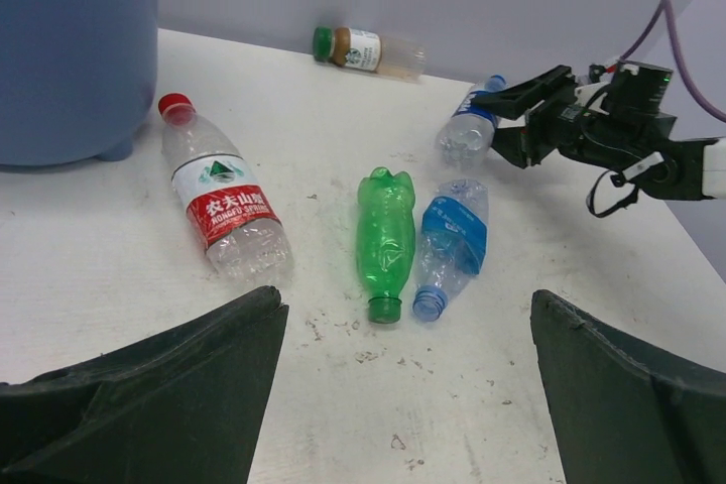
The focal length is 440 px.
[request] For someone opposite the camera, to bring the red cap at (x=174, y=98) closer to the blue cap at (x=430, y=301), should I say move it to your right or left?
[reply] left
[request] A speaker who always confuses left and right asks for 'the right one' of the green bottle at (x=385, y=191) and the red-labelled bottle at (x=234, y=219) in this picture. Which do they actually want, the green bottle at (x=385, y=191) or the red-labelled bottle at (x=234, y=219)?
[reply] the red-labelled bottle
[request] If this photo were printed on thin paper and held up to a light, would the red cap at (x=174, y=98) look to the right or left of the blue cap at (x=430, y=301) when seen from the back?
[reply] right
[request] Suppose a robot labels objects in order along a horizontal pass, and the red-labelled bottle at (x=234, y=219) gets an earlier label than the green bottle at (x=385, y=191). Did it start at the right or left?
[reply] left
